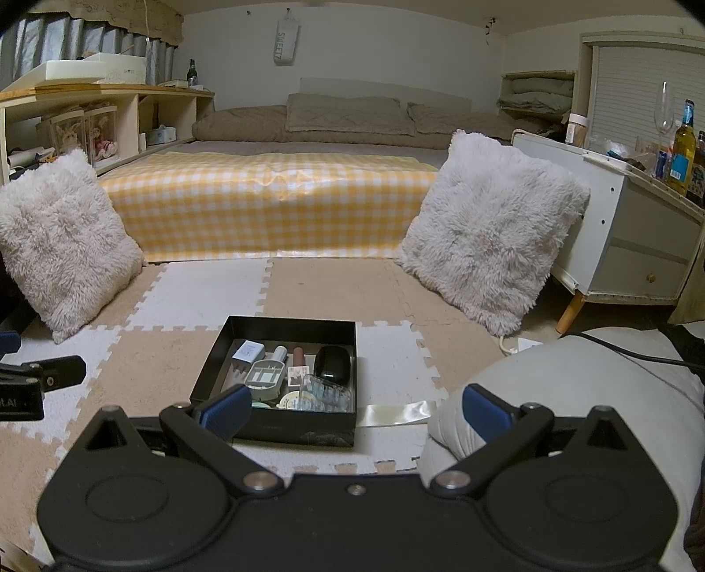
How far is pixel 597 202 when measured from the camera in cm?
46.6

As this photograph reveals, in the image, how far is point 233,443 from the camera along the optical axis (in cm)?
36.4

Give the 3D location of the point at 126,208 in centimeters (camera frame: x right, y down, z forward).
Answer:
(-59.2, -24.4, 65.1)

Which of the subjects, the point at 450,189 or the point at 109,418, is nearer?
the point at 109,418

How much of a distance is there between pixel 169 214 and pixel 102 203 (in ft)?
0.60

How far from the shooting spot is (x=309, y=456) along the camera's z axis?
365 mm

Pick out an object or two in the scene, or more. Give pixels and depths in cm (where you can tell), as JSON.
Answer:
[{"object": "grey compartment case", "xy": [263, 376], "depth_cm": 44.2}, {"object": "clear blister pack", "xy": [325, 390]}, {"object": "black open box", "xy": [207, 379], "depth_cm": 38.9}, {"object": "grey cushion", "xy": [573, 396], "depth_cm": 27.5}, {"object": "brown tube", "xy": [298, 354], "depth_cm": 49.0}, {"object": "white charger", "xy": [249, 351], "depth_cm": 48.0}]

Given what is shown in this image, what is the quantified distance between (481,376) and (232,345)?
0.37 metres

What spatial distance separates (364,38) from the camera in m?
1.58

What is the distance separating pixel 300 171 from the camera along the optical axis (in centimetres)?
71.0

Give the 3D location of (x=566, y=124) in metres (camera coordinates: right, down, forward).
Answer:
(1.117, -0.977, 1.310)

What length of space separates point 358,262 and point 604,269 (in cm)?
57.0

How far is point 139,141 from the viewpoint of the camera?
92.8cm

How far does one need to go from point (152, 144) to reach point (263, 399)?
5.061 feet

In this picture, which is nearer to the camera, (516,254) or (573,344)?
(573,344)

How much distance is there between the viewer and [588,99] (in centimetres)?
114.4

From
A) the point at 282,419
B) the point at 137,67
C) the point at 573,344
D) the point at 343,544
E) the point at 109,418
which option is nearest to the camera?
the point at 343,544

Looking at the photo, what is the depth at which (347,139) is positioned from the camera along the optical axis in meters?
1.64
